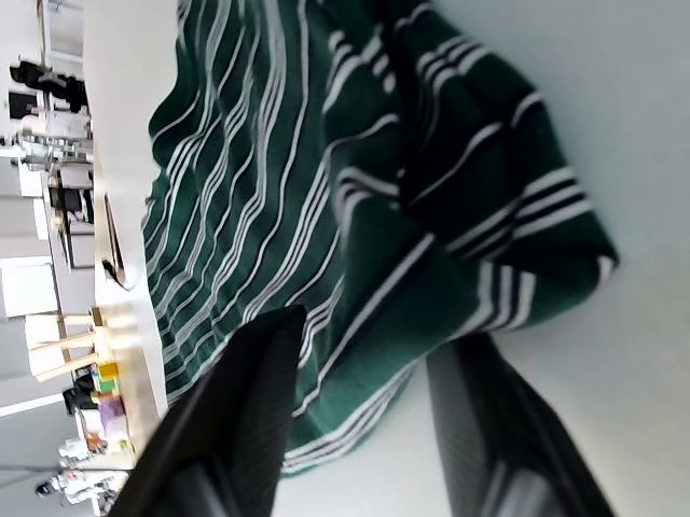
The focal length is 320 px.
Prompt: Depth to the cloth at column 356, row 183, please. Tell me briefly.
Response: Depth: 8.7 centimeters.

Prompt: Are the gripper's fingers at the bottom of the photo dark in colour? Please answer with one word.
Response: Yes

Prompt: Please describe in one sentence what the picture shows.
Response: The picture shows two dark gripper fingers at a crumpled green cloth with white stripes on a pale surface, with a cluttered room appearing sideways in the background.

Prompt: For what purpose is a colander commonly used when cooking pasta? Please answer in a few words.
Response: Draining the cooking water

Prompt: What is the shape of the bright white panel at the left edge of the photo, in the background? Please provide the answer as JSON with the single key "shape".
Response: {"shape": "rectangle"}

